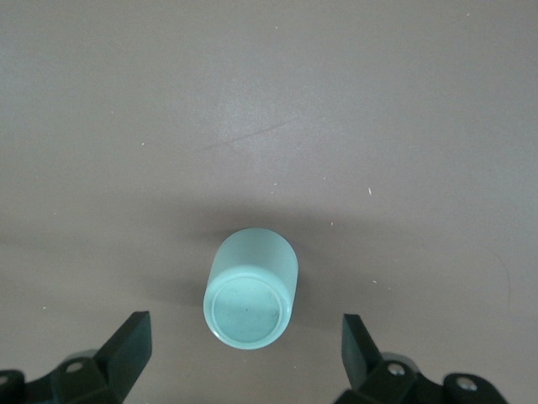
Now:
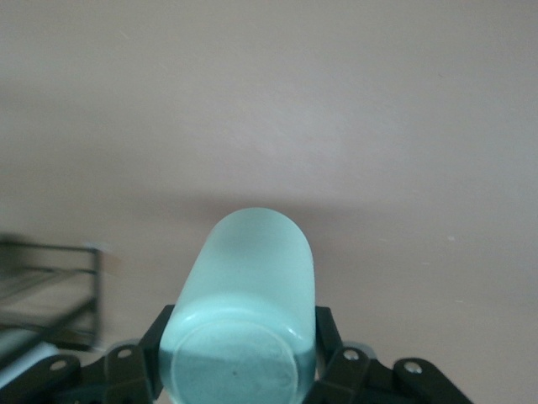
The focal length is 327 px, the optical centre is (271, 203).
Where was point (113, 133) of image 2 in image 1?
out of view
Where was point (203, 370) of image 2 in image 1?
moved
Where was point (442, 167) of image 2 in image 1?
[364, 91]
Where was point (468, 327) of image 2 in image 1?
[385, 321]
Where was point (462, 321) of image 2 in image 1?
[378, 311]
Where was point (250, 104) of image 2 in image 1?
out of view
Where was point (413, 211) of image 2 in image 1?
[319, 150]
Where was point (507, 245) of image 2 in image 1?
[445, 210]
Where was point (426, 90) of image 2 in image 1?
out of view
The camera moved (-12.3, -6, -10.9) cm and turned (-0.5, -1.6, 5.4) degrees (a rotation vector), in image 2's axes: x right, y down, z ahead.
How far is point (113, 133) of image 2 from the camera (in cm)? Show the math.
Match in image 1: out of view, so can't triangulate
Depth by eye ≈ 38.1 cm
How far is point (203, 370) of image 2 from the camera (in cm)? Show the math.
Match in image 1: it moved, so can't triangulate
Depth by eye ≈ 10.9 cm
